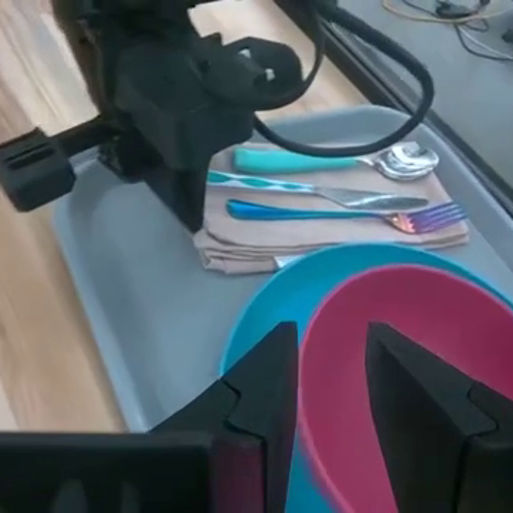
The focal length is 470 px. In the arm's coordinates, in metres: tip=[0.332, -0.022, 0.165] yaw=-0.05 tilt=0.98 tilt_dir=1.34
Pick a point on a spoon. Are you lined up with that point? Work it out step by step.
Spoon: pixel (405, 163)
Going straight down, the gripper lands at: (221, 471)
Error right in the picture: about 0.147 m
Error up in the picture: about 0.274 m
Picture right, in the arm's axes = (cos(yaw), sin(yaw)) = (cos(-0.05), sin(-0.05)) = (0.999, -0.050)
Picture up, in the arm's axes = (-sin(yaw), cos(yaw)) = (0.050, 0.999)
Move = error right * picture right + error up * picture up = 0.147 * (0.999, -0.050) + 0.274 * (0.050, 0.999) = (0.161, 0.266) m
Goal = tip + move = (0.332, -0.022) + (0.161, 0.266) = (0.493, 0.244) m
Distance to move = sqrt(0.161^2 + 0.266^2) = 0.311 m
Lined up (within 0.02 m)? 0.311 >= 0.02, so no
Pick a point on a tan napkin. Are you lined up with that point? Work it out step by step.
Tan napkin: pixel (240, 247)
Going straight down, the gripper lands at: (221, 471)
Error right in the picture: about -0.001 m
Error up in the picture: about 0.151 m
Picture right, in the arm's axes = (cos(yaw), sin(yaw)) = (cos(-0.05), sin(-0.05)) = (0.999, -0.050)
Picture up, in the arm's axes = (-sin(yaw), cos(yaw)) = (0.050, 0.999)
Move = error right * picture right + error up * picture up = -0.001 * (0.999, -0.050) + 0.151 * (0.050, 0.999) = (0.007, 0.151) m
Goal = tip + move = (0.332, -0.022) + (0.007, 0.151) = (0.339, 0.129) m
Distance to move = sqrt(0.007^2 + 0.151^2) = 0.151 m
Lined up (within 0.02 m)? 0.151 >= 0.02, so no
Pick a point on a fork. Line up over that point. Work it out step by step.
Fork: pixel (421, 221)
Going straight down, the gripper lands at: (221, 471)
Error right in the picture: about 0.156 m
Error up in the picture: about 0.210 m
Picture right, in the arm's axes = (cos(yaw), sin(yaw)) = (cos(-0.05), sin(-0.05)) = (0.999, -0.050)
Picture up, in the arm's axes = (-sin(yaw), cos(yaw)) = (0.050, 0.999)
Move = error right * picture right + error up * picture up = 0.156 * (0.999, -0.050) + 0.210 * (0.050, 0.999) = (0.166, 0.202) m
Goal = tip + move = (0.332, -0.022) + (0.166, 0.202) = (0.498, 0.180) m
Distance to move = sqrt(0.166^2 + 0.202^2) = 0.261 m
Lined up before the move (within 0.02 m)? 0.261 >= 0.02, so no
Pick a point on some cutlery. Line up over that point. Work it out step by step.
Cutlery: pixel (364, 200)
Going straight down, the gripper lands at: (221, 471)
Error right in the picture: about 0.104 m
Error up in the picture: about 0.224 m
Picture right, in the arm's axes = (cos(yaw), sin(yaw)) = (cos(-0.05), sin(-0.05)) = (0.999, -0.050)
Picture up, in the arm's axes = (-sin(yaw), cos(yaw)) = (0.050, 0.999)
Move = error right * picture right + error up * picture up = 0.104 * (0.999, -0.050) + 0.224 * (0.050, 0.999) = (0.115, 0.219) m
Goal = tip + move = (0.332, -0.022) + (0.115, 0.219) = (0.447, 0.197) m
Distance to move = sqrt(0.115^2 + 0.219^2) = 0.247 m
Lined up before the move (within 0.02 m)? 0.247 >= 0.02, so no
